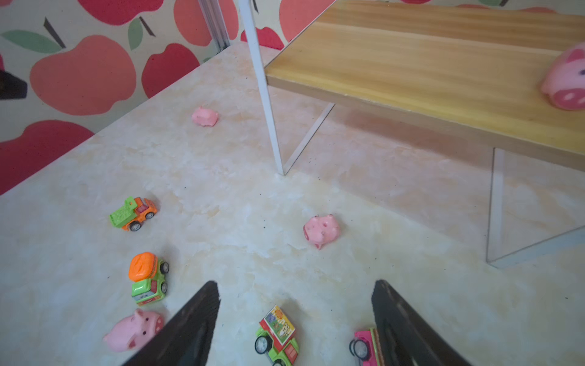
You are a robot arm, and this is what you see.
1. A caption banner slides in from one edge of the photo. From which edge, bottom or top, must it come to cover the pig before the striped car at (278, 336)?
Top.
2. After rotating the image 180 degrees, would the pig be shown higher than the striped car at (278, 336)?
No.
